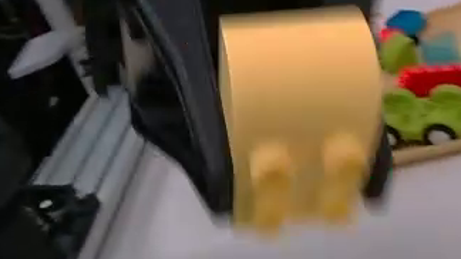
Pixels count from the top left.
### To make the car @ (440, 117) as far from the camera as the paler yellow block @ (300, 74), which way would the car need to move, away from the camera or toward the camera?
Toward the camera.

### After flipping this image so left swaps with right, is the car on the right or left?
Left.

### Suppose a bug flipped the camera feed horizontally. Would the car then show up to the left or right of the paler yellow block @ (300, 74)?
Left.

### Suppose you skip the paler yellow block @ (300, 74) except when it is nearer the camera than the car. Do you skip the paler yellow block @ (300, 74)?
No.

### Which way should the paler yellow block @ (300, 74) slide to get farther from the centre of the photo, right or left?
Right.

